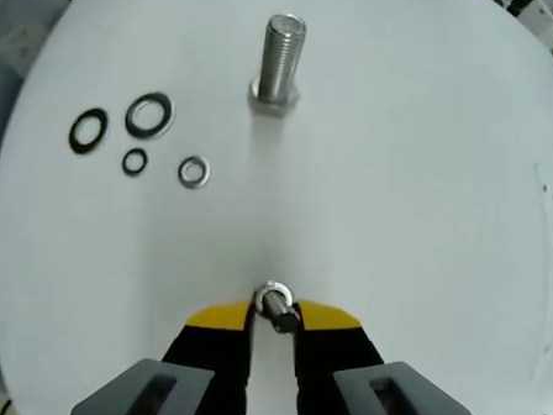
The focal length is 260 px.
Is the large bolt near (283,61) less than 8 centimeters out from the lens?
No.
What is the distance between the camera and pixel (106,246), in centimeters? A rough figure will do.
13 centimeters.
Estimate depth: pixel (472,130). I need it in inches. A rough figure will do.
7 inches.
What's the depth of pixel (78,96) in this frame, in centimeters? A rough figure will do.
15 centimeters.
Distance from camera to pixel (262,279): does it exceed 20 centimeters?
No.
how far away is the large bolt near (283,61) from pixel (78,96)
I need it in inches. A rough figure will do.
6 inches.
